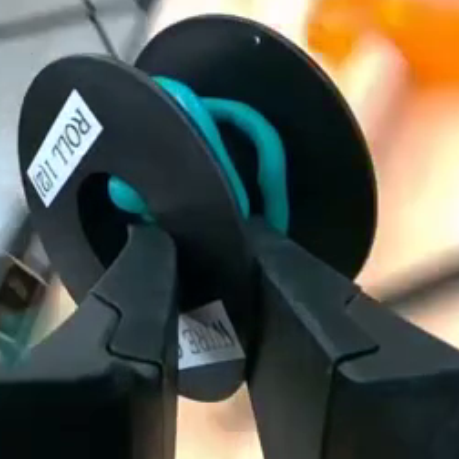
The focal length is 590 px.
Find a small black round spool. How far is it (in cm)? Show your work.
Location: (217, 53)
Edges: (186, 21), (374, 229)
Span in pixels = √((374 − 186)² + (229 − 21)²) = 280 px
Actual span ≈ 5.4 cm
Distance = focal length × actual span / span in pixels = 590 × 5.4 / 280 = 11.4 cm
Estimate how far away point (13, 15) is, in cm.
243.6
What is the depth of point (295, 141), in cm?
10.9
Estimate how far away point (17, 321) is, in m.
0.34
